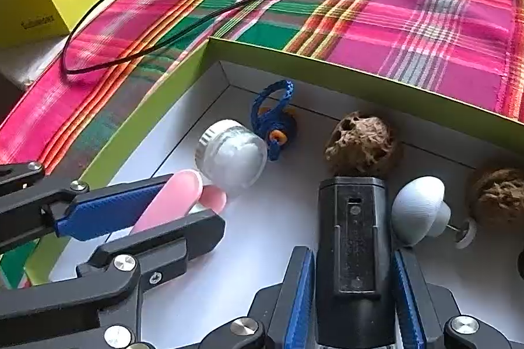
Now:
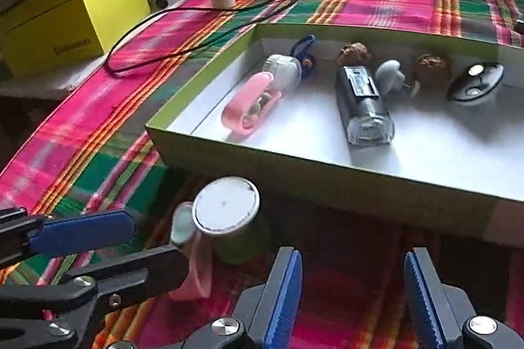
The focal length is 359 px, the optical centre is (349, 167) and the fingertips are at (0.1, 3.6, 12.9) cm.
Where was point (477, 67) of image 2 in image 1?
out of view
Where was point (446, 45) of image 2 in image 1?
out of view
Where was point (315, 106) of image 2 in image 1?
[281, 234]
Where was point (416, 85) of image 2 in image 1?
[470, 229]
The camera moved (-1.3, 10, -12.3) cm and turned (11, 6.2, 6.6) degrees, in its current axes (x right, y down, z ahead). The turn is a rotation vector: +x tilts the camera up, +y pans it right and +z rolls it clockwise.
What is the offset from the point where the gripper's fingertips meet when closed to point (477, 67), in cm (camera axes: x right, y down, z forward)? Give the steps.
In image 1: out of view, so can't triangulate
Depth ≈ 22.7 cm
Right of the camera ≈ 8.7 cm
Down from the camera ≈ -6.8 cm
From the fingertips = (right, down, depth) - fingertips = (8.7, -6.8, 22.7) - (0.1, 3.6, 12.9) = (8.6, -10.4, 9.8) cm
Between the fingers? no
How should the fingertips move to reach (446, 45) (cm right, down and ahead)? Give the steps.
In image 1: out of view, so can't triangulate
Depth ≈ 25.0 cm
Right of the camera ≈ 7.3 cm
Down from the camera ≈ -9.1 cm
From the fingertips = (right, down, depth) - fingertips = (7.3, -9.1, 25.0) - (0.1, 3.6, 12.9) = (7.2, -12.7, 12.1) cm
Between the fingers? no
